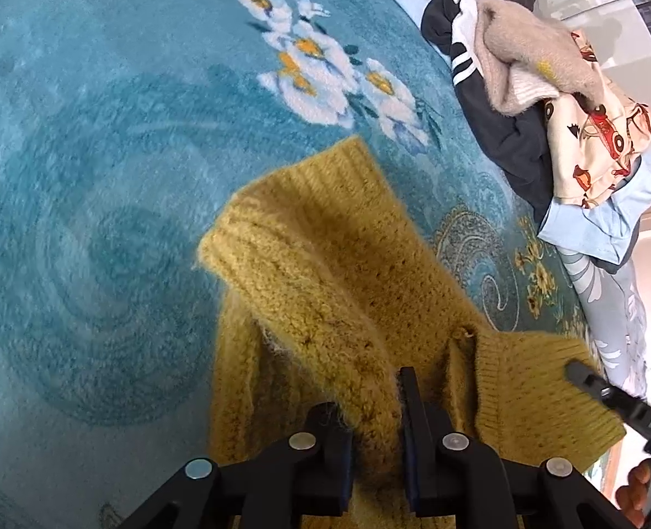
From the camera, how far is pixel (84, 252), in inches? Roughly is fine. Somewhere near 5 in.
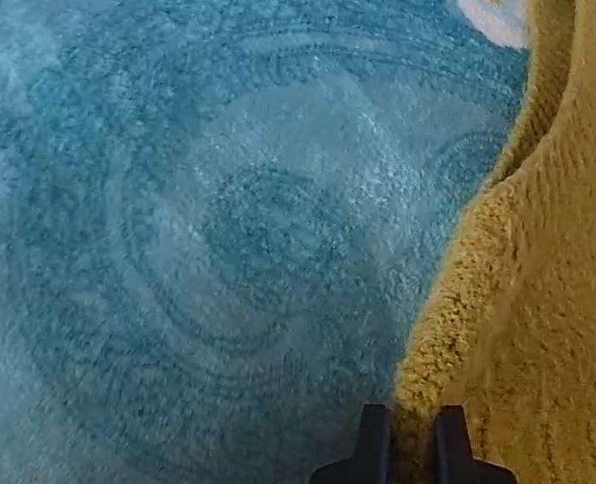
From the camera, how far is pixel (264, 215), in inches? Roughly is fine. Somewhere near 6 in.
